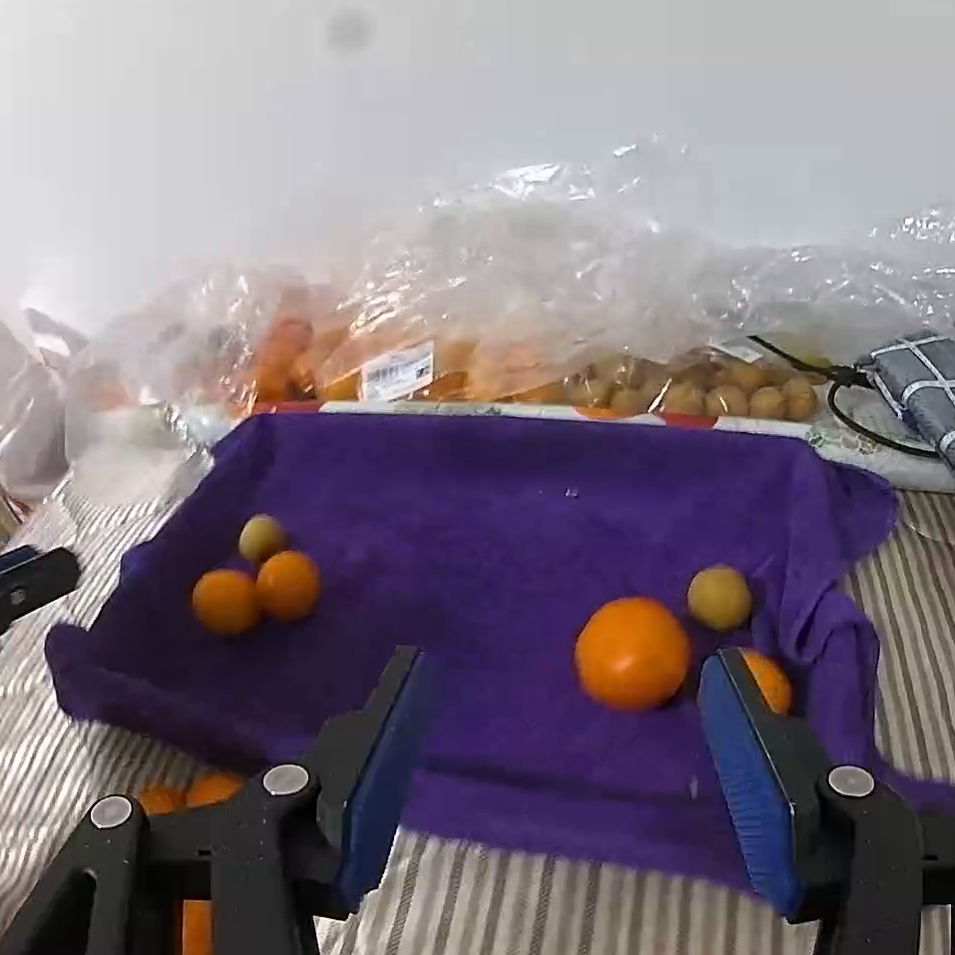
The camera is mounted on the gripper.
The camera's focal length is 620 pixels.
Operator: Not the length, the width: how wide is the round orange @ column 634, row 652?
[1] 1.1cm
[2] 4.2cm
[3] 2.2cm
Robot: [2]
Operator: For my depth test, please say which of the round orange @ column 634, row 652 and the smaller orange @ column 224, row 598 is the farther object.
[1] the round orange
[2] the smaller orange
Robot: [2]
